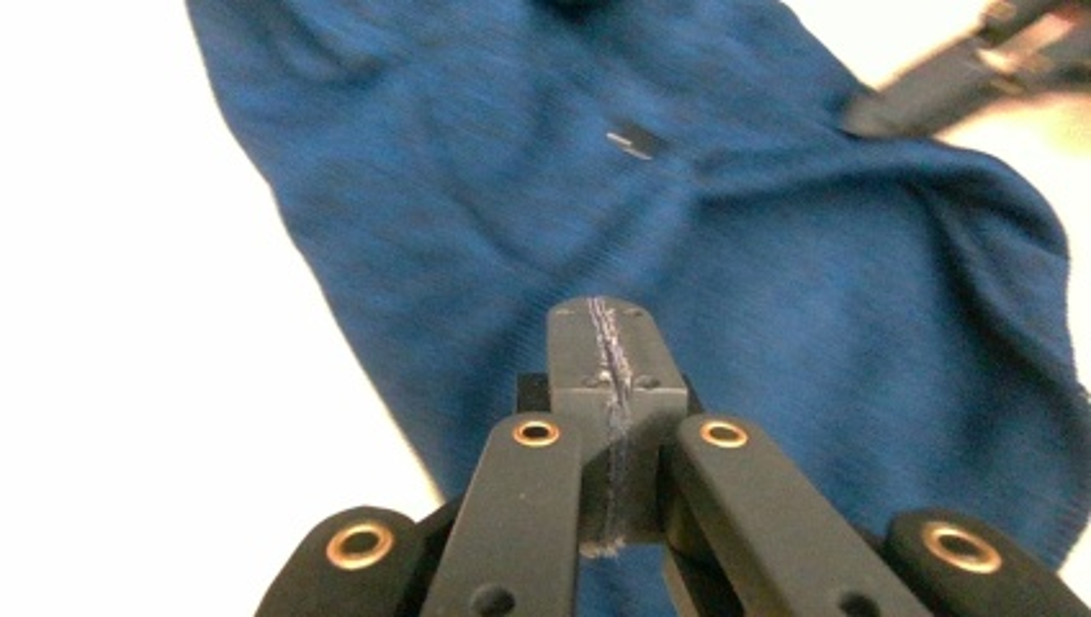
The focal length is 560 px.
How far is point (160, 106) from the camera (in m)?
0.18
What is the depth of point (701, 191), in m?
0.18
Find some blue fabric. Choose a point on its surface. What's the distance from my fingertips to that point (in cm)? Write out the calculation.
Where the fingertips would meet: at (596, 340), depth ≈ 11.2 cm
Blue fabric: at (842, 263), depth ≈ 18.3 cm
Ahead = object depth − fingertip depth = 18.3 − 11.2 = 7.1 cm
Right of the fingertips ≈ 8.8 cm
Down from the fingertips ≈ -2.1 cm
Straight-line distance = √(ahead² + right² + down²) = √(7.1² + 8.8² + (-2.1)²) = 11.5 cm
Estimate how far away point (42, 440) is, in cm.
15.0
